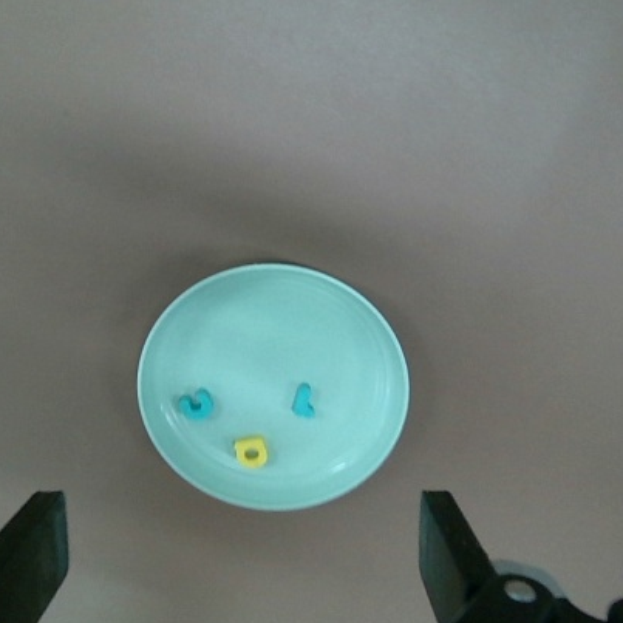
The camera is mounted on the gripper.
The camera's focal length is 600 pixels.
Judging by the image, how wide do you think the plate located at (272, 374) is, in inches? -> 7.8 in
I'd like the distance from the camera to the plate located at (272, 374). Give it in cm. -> 45.7 cm
